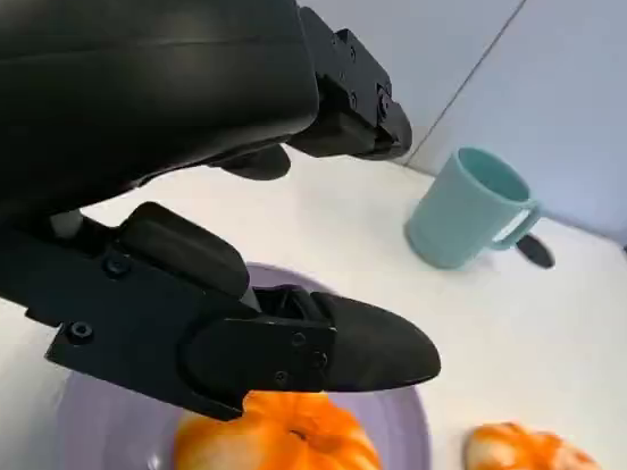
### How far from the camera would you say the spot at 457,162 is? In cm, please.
36.2 cm

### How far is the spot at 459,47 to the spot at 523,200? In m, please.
0.157 m

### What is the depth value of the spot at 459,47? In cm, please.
41.2 cm

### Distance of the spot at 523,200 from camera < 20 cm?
No

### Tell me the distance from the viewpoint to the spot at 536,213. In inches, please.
15.2 in

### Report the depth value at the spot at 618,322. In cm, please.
47.7 cm

